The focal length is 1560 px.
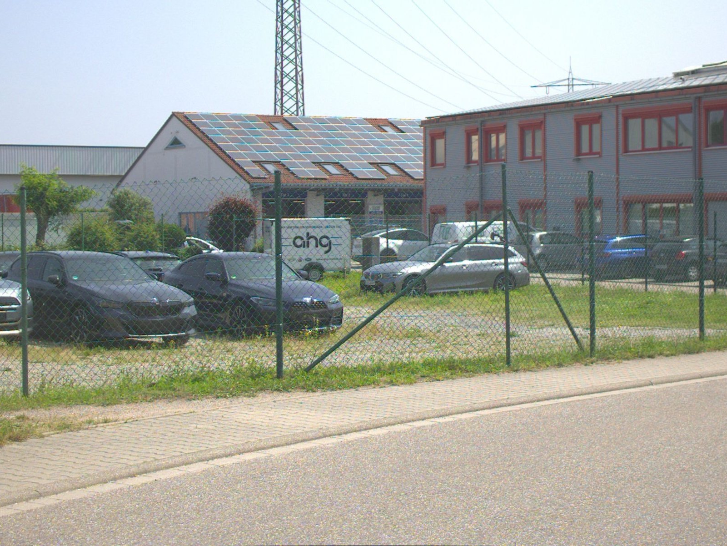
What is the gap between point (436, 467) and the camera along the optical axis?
33.1 feet

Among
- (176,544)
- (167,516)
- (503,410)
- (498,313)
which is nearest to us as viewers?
(176,544)

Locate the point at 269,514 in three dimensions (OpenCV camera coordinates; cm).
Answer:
(-51, 130, 846)

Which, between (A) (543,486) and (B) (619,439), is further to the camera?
(B) (619,439)

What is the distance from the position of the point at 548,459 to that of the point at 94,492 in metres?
3.23

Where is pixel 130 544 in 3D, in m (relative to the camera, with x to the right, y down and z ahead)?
(-1.14, 1.32, 7.62)

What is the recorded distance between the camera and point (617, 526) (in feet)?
27.2

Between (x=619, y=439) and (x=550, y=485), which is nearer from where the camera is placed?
(x=550, y=485)

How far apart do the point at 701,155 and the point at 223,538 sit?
5061 cm

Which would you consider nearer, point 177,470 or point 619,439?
point 177,470

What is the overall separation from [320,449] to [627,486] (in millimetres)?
2278

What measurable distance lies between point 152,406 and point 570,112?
51648mm

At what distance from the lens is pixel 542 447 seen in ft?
36.5

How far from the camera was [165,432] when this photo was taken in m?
11.2

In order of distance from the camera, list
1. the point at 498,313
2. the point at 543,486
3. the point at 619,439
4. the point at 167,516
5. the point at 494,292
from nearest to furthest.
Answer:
the point at 167,516
the point at 543,486
the point at 619,439
the point at 498,313
the point at 494,292

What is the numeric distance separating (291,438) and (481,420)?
2039 millimetres

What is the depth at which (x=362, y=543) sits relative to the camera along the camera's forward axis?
306 inches

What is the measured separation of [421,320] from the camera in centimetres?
3185

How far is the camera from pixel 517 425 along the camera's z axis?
12232mm

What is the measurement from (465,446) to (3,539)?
427cm

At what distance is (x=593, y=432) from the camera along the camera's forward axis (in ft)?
39.3

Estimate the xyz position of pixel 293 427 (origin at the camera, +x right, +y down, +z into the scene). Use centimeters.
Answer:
(-52, 114, 1162)

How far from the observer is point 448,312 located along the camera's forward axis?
111 ft
